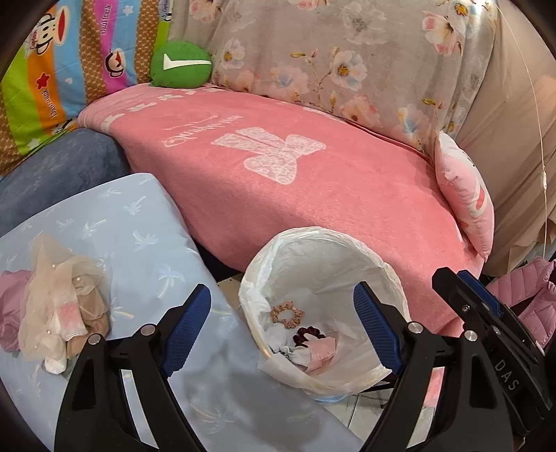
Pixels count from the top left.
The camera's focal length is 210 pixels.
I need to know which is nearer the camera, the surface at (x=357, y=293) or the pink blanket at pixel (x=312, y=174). the surface at (x=357, y=293)
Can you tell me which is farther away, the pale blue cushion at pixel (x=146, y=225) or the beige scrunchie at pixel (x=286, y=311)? the beige scrunchie
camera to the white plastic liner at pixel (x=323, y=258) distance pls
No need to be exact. ~37 centimeters
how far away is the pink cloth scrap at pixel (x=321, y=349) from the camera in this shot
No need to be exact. ~39 centimeters
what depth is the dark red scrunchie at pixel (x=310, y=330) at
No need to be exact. ~45 centimeters
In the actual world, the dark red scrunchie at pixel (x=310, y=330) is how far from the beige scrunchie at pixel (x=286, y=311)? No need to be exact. ~7 centimeters
